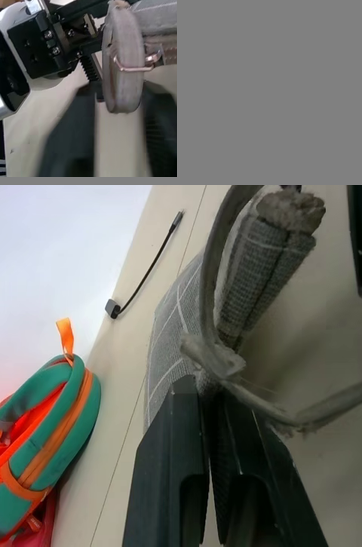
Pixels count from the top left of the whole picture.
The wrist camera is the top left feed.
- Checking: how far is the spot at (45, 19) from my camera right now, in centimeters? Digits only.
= 12.1
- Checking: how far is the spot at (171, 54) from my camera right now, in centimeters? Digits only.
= 7.6
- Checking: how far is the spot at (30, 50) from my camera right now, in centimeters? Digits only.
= 12.9
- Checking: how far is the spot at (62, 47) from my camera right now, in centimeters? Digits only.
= 12.9
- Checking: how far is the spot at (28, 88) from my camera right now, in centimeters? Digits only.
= 13.8
